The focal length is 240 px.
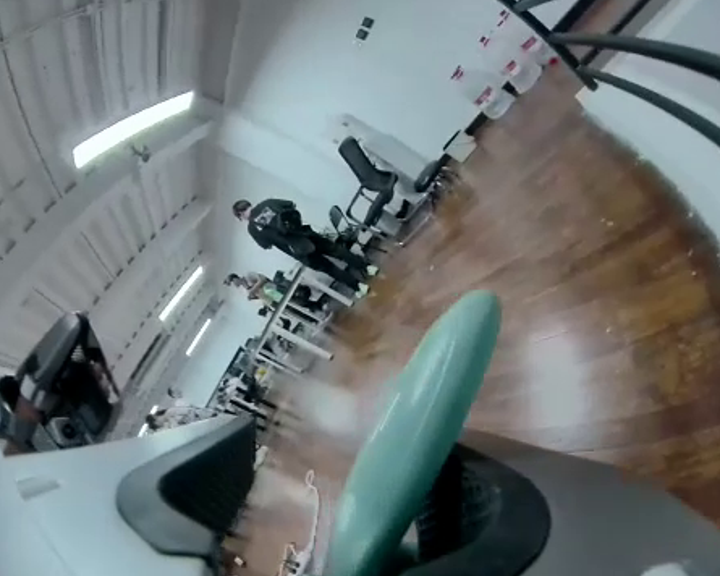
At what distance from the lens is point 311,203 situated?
2.673 m

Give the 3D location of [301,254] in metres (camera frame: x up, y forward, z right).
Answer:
(0.296, 2.101, -0.507)

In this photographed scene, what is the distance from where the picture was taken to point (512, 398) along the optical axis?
1.714ft

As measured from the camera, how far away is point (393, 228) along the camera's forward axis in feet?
7.779

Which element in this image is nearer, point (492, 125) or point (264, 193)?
point (492, 125)

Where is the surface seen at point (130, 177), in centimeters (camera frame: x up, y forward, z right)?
(96.9, 143.8, -186.0)

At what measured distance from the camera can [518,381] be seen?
53.7cm

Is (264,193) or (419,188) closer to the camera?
(419,188)

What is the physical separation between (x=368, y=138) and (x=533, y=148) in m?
1.357

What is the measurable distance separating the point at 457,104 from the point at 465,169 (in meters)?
0.604

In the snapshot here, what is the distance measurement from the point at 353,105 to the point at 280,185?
3.894 feet

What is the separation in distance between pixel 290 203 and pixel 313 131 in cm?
75.4

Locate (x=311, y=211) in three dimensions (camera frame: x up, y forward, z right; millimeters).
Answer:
(899, 2755, -550)

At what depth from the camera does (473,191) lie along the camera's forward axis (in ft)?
4.468

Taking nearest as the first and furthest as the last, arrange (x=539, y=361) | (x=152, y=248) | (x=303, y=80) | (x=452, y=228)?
1. (x=539, y=361)
2. (x=452, y=228)
3. (x=303, y=80)
4. (x=152, y=248)

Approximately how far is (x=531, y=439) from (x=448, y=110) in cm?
221.7

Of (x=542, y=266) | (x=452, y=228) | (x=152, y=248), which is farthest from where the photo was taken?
(x=152, y=248)

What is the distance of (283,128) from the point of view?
84.06 inches

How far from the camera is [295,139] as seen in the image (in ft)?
7.226

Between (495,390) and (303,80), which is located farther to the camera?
(303,80)

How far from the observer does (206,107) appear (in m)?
1.938

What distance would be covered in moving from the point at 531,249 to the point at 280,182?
8.414 ft

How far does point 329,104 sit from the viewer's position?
1.903m
